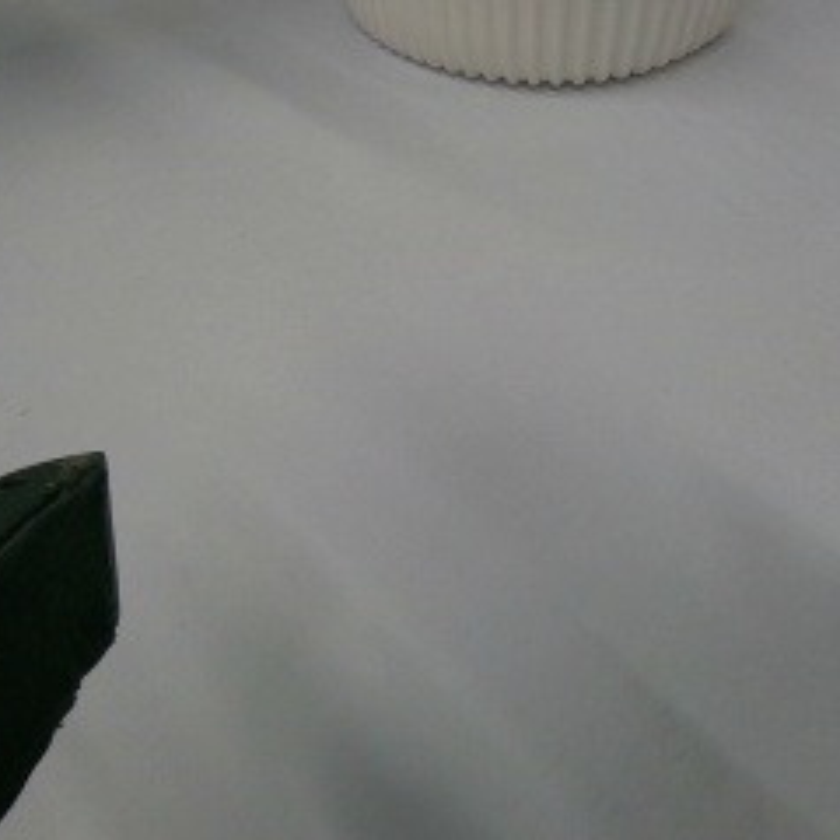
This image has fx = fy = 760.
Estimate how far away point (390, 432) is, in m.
0.162
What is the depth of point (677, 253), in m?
0.188
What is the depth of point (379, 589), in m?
0.138
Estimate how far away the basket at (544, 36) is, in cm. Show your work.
Physical size ≈ 10.7 cm
Opposite edges: (383, 43), (708, 43)
Size in pixels = 708 - 383 = 325 px
Depth = focal length * physical size / size in pixels = 760 * 10.7 / 325 = 25.0 cm
